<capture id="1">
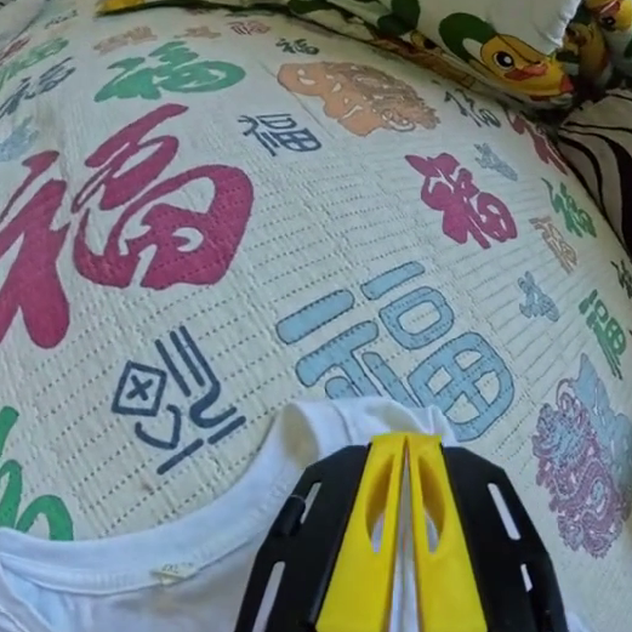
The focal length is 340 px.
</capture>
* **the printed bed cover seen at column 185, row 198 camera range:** 9.2 inches
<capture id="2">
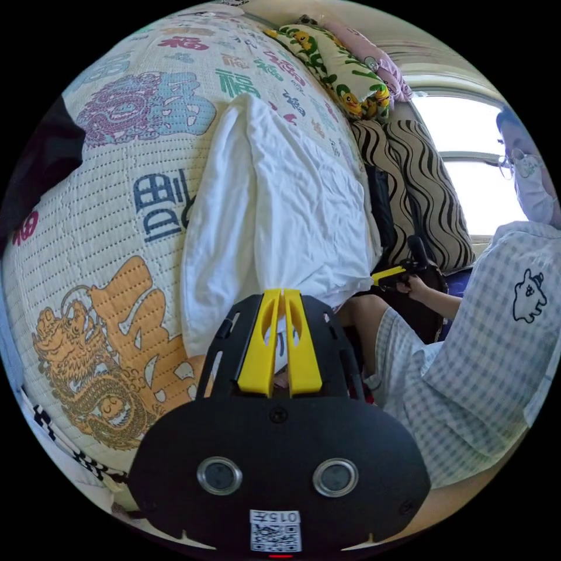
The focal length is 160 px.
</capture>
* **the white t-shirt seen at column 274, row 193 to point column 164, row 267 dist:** 6.0 inches
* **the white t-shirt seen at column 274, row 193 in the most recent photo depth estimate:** 7.4 inches
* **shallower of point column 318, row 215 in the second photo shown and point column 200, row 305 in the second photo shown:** point column 200, row 305 in the second photo shown
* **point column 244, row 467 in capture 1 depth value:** 6.3 inches
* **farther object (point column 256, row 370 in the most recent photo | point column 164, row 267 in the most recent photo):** point column 164, row 267 in the most recent photo
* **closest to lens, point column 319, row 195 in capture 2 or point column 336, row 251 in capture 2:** point column 319, row 195 in capture 2
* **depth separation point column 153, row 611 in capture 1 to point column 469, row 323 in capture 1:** 4.9 inches
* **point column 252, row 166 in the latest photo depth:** 6.5 inches
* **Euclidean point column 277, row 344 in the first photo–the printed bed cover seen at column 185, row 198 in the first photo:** 5.0 inches
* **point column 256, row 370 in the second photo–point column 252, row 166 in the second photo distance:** 8.1 inches
